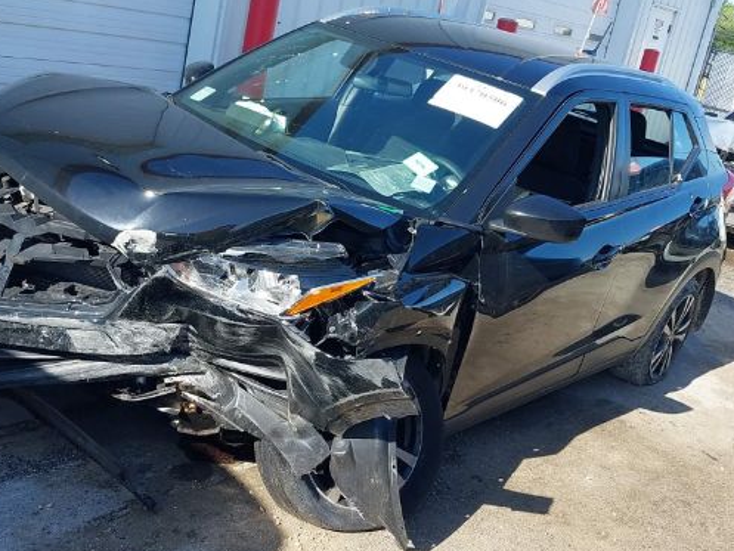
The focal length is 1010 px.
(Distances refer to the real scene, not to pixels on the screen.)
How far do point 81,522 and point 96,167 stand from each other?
3.88ft

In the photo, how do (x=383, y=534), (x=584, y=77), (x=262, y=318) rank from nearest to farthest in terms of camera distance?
(x=262, y=318)
(x=383, y=534)
(x=584, y=77)

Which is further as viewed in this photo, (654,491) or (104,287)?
(654,491)

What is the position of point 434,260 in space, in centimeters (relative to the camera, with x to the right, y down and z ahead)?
(23, -5, 354)

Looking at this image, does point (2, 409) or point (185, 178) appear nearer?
point (185, 178)

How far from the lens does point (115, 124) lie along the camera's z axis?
3.66 metres

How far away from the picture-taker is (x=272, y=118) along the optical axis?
4.32 m

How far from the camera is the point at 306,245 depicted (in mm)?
3280

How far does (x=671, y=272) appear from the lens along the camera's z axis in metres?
5.45

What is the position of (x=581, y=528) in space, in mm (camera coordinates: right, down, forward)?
(876, 1038, 4267)

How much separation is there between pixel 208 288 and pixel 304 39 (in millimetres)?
2088

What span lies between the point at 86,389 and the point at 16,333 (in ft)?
1.04

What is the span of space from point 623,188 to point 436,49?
1.10 metres

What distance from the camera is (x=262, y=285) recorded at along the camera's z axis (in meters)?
3.19

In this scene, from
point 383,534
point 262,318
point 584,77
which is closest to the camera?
point 262,318

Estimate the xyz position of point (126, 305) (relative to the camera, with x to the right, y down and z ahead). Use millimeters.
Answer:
(-768, 94, 3183)

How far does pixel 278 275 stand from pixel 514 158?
125 cm

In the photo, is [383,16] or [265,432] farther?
[383,16]

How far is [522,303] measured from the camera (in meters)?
4.01

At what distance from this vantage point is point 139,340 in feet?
10.4

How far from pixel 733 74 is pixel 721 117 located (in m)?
16.6

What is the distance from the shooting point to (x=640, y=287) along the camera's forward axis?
5113mm

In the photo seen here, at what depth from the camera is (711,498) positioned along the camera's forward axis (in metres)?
4.87
